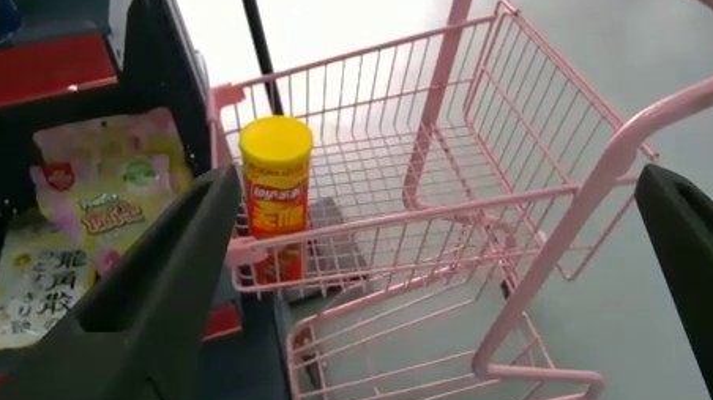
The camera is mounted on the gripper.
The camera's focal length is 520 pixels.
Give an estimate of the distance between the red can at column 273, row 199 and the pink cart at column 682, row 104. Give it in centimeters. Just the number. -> 39.4
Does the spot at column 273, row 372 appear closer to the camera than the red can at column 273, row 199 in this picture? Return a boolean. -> false
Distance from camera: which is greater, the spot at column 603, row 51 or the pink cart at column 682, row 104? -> spot at column 603, row 51
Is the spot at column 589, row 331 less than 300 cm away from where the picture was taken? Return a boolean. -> true
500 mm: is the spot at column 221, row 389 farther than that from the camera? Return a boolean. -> true
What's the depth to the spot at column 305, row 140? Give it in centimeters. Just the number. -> 50.0
